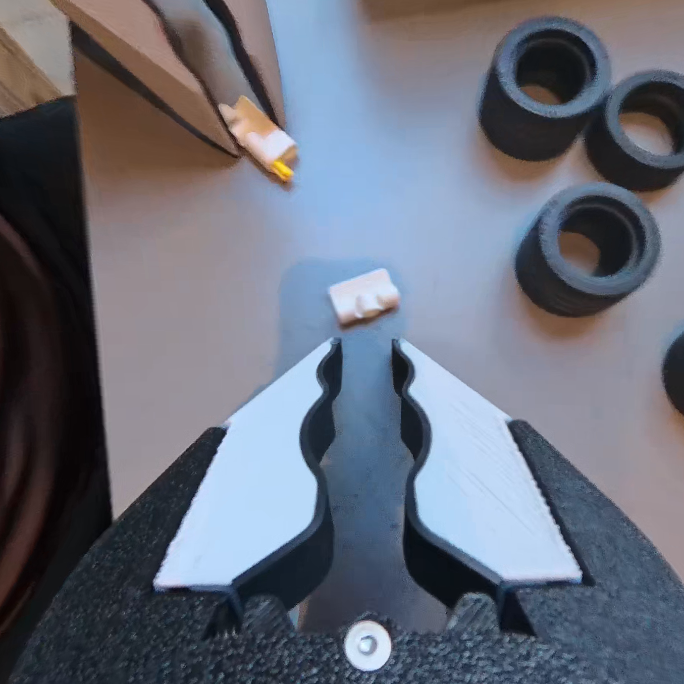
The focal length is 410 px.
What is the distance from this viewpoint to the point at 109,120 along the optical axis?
190mm

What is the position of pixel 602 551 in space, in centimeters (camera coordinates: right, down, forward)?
(4.3, 3.5, 6.1)

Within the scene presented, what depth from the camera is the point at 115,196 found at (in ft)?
0.595

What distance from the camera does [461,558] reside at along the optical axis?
2.43 inches

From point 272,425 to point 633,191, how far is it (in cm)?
17.1

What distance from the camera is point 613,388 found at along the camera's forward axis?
146 millimetres

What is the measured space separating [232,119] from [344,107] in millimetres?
46

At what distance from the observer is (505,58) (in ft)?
0.512

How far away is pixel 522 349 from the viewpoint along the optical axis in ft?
0.500

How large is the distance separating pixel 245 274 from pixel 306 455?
10.2 cm

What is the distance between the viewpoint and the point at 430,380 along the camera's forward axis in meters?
0.110

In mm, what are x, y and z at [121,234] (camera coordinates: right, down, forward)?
(-88, -41, 177)

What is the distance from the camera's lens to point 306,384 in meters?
0.110

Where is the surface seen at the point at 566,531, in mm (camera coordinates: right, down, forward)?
(39, 33, 65)

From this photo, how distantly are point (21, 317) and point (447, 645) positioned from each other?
0.895 feet

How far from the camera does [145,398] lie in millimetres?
160

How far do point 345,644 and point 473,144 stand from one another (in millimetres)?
182
